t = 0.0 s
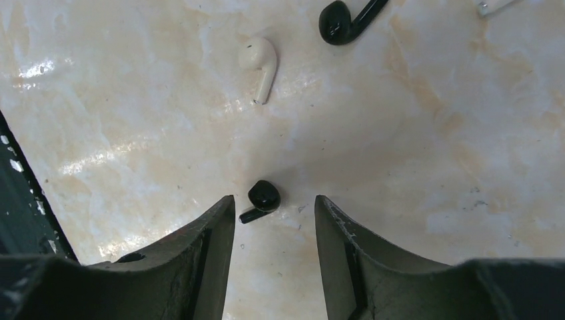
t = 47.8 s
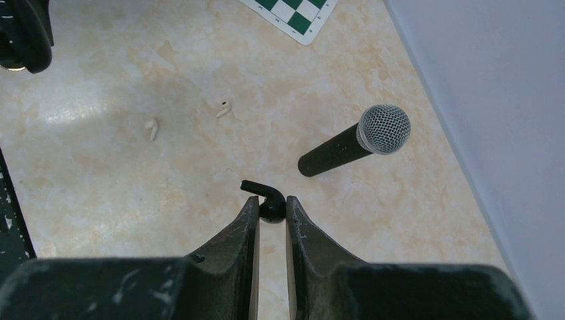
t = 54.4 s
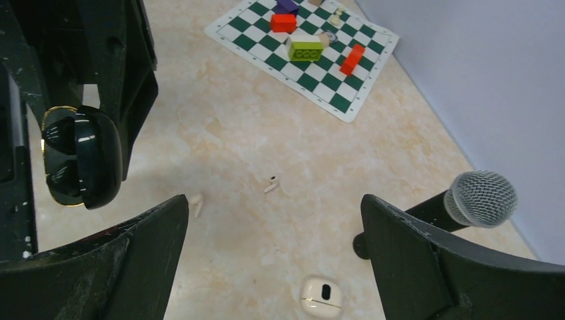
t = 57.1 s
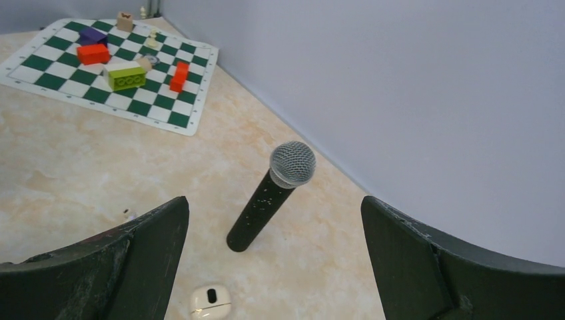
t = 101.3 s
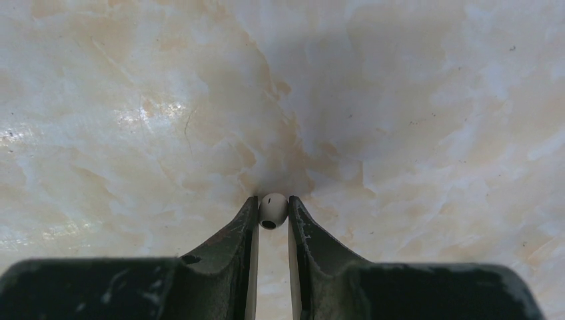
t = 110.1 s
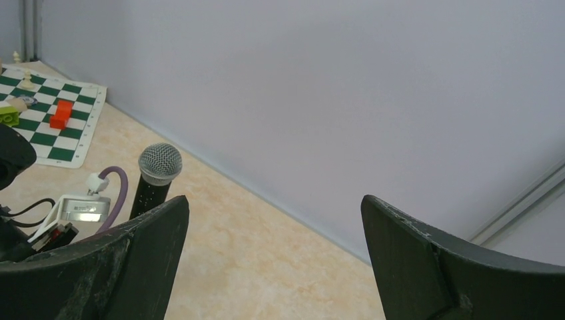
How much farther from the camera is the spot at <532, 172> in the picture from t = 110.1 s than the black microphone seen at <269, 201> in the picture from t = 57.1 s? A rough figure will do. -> 8 inches
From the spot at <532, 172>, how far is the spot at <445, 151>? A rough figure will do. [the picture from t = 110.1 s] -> 6 inches
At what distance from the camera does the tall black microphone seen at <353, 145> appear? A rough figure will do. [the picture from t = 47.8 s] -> 13 inches
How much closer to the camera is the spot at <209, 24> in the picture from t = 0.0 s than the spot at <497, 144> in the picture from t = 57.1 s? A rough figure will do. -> 14 inches
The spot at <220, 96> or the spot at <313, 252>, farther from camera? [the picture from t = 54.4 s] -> the spot at <220, 96>
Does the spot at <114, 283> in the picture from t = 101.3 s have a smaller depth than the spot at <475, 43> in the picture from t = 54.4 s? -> yep
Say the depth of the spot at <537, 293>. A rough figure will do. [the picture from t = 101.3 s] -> 11 inches
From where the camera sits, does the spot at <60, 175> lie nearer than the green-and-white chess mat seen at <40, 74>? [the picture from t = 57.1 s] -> yep
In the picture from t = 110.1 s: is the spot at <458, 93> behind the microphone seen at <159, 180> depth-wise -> yep
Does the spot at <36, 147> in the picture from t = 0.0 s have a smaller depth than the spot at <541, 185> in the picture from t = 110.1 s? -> yep
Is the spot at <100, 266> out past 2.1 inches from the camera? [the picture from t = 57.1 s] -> yep
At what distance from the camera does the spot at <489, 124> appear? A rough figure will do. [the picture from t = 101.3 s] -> 6 inches
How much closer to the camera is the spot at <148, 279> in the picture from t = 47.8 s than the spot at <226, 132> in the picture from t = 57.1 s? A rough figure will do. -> 22 inches
